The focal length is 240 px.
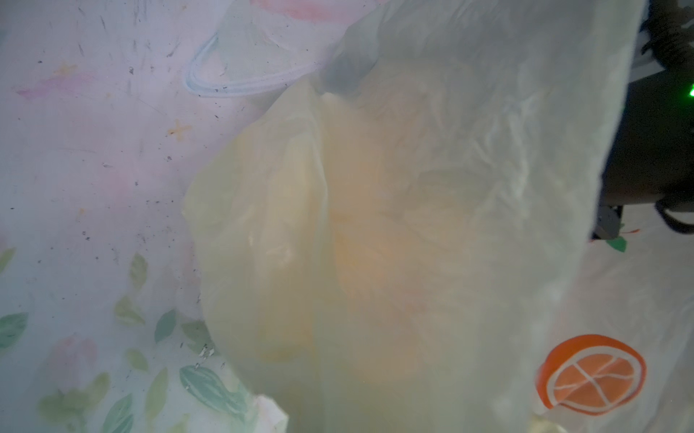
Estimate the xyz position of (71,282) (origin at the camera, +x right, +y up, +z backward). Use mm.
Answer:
(-237, -38, -215)

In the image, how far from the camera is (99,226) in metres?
0.224

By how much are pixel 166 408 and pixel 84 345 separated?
0.087 m

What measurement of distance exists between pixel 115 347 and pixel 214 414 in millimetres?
102

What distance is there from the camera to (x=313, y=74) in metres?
0.266

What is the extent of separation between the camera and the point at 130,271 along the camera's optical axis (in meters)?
0.220

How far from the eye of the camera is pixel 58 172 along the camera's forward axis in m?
0.230

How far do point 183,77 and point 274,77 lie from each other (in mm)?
94

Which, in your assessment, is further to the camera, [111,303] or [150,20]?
[150,20]

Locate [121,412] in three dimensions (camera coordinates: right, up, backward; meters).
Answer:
(-0.181, -0.137, -0.201)

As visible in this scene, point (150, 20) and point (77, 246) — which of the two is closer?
point (77, 246)

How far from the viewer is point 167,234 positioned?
0.746ft

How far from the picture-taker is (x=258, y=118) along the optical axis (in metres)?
0.253

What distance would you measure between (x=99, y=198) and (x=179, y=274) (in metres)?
0.104

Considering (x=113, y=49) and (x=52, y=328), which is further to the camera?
(x=113, y=49)

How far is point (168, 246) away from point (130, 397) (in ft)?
0.395

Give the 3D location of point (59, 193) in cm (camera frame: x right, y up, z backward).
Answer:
(-26.1, 3.8, -22.7)

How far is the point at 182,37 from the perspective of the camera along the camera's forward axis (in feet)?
0.865

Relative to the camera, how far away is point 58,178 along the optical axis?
0.229m

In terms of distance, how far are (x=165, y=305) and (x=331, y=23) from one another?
1.075 feet

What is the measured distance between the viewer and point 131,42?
0.258m
